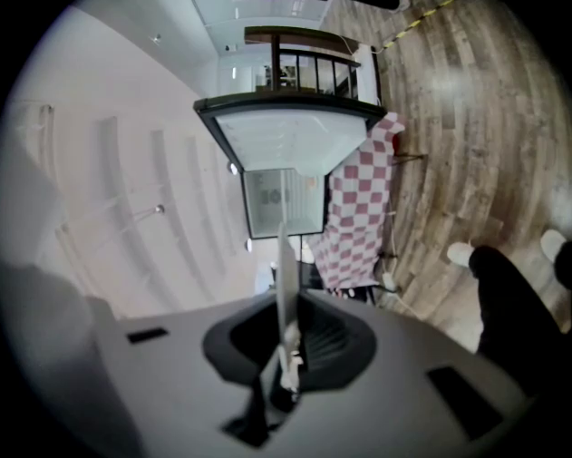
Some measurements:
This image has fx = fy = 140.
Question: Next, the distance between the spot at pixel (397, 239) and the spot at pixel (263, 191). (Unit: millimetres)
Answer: 1203 millimetres

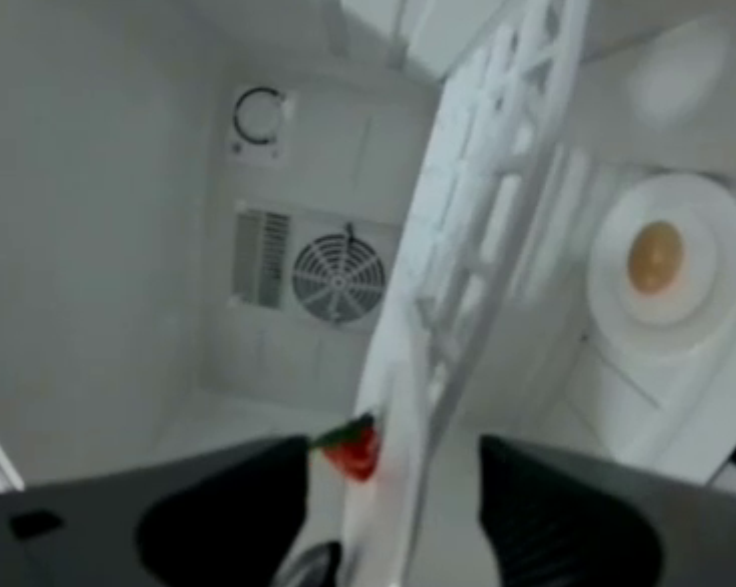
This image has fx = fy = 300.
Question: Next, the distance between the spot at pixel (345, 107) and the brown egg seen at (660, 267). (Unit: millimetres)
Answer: 268 millimetres

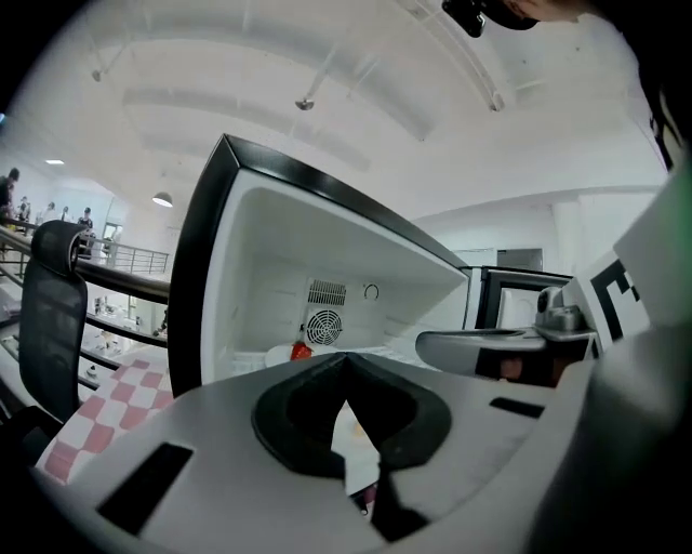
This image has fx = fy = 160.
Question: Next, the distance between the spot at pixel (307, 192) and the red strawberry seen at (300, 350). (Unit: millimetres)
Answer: 229 millimetres

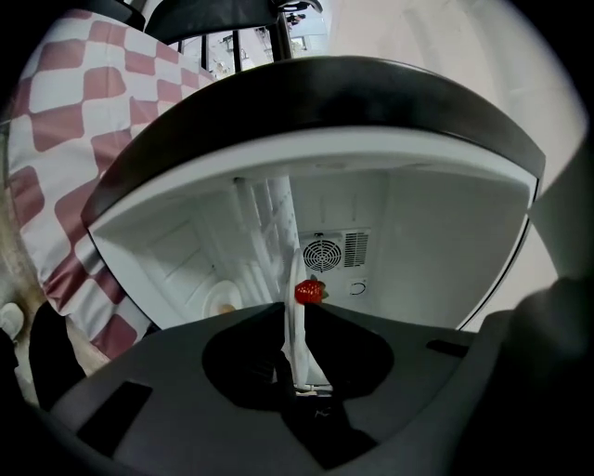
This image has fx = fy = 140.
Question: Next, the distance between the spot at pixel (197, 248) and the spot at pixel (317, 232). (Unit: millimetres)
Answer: 246 millimetres

